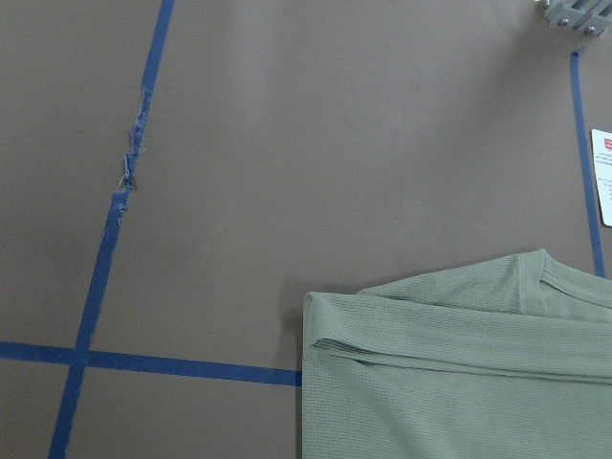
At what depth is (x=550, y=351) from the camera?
0.345 metres

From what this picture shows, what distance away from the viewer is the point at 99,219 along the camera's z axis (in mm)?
307

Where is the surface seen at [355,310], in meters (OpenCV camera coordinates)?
(0.035, 0.057, 0.323)

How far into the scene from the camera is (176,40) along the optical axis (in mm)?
362

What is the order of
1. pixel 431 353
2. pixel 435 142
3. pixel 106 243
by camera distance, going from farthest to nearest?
pixel 435 142
pixel 431 353
pixel 106 243

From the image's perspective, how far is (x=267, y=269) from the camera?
0.321 meters

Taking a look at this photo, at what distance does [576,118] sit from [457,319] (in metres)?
0.250

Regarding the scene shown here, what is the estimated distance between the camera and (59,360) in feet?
0.904

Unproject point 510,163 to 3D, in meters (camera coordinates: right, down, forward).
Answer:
(0.181, -0.061, 0.395)

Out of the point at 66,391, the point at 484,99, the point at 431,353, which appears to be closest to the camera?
the point at 66,391

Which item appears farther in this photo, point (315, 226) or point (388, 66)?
point (388, 66)

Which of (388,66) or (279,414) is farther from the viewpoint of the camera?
(388,66)

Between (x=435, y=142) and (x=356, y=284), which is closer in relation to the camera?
(x=356, y=284)

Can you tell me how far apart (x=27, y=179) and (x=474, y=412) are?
0.354 m

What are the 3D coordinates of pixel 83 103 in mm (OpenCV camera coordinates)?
(-165, -95, 330)

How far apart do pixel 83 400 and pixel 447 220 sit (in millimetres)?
290

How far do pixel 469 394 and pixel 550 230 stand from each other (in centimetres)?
16.1

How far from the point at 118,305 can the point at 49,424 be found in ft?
0.256

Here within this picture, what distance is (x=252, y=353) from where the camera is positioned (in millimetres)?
302

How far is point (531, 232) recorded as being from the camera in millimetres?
377

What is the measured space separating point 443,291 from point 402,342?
0.176 ft

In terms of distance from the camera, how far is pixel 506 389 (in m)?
0.329

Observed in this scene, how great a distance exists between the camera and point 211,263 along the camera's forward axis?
1.030ft
